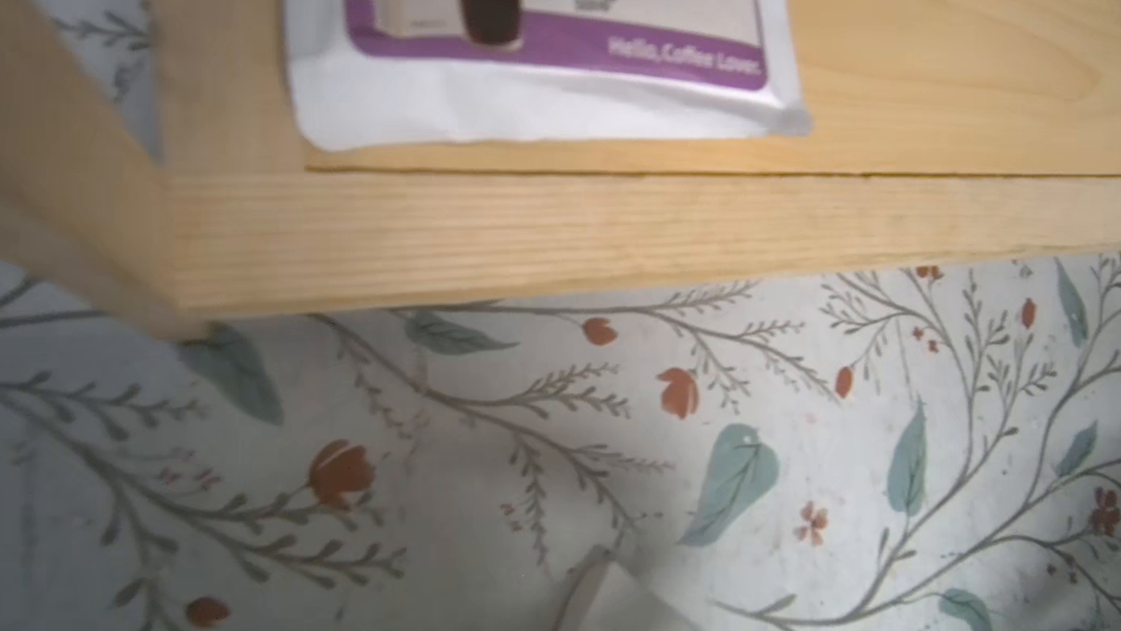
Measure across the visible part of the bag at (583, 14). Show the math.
True size ≈ 9.6 cm
Opposite edges: (284, 24), (785, 8)
Apparent size = √((785 - 284)² + (24 - 8)²) = 501 px
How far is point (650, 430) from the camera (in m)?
0.13
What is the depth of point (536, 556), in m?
0.12
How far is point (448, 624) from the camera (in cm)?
10.7
